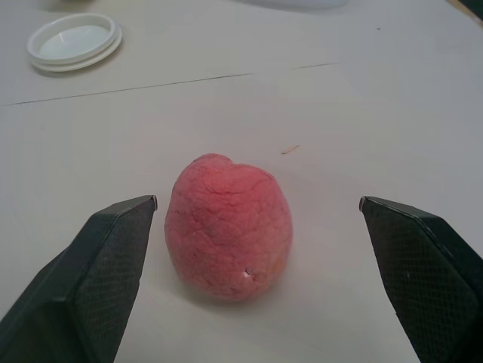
I need the width of the pink peach.
(A) 5.8 centimetres
(B) 17.4 centimetres
(C) 12.1 centimetres
(D) 8.3 centimetres
-> A
How far away does the pink peach sit from the point where this was shot?
(A) 4.4 centimetres
(B) 7.2 centimetres
(C) 2.7 centimetres
(D) 11.8 centimetres
-> D
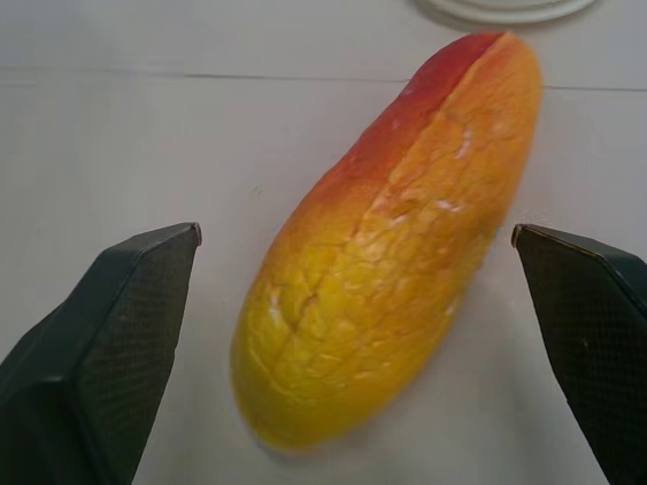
I need the width of the mango-like fruit.
(A) 4.0 centimetres
(B) 9.4 centimetres
(C) 6.1 centimetres
-> A
How far away does the mango-like fruit sit from the point where this was shot?
(A) 9.0 centimetres
(B) 6.0 centimetres
-> A
